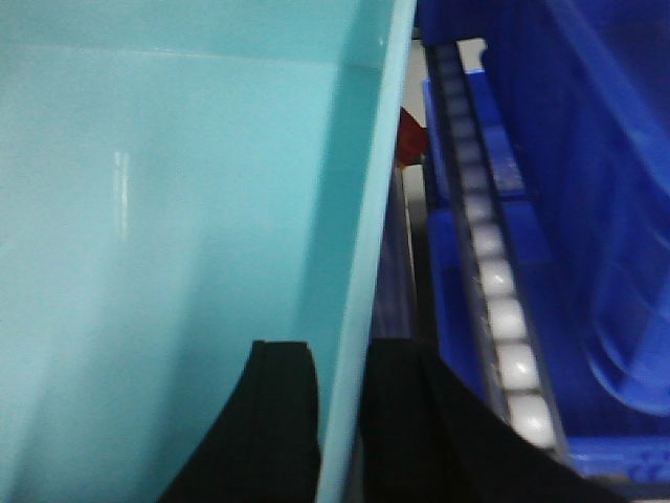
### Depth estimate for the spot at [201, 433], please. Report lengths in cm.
21.6 cm.

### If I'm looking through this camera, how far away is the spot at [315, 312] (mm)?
217 mm.

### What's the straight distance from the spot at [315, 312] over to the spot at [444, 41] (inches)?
19.6 in.

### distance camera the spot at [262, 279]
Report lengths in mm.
202 mm.

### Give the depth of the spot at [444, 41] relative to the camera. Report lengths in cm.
61.7 cm.

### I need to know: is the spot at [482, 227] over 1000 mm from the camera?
No.

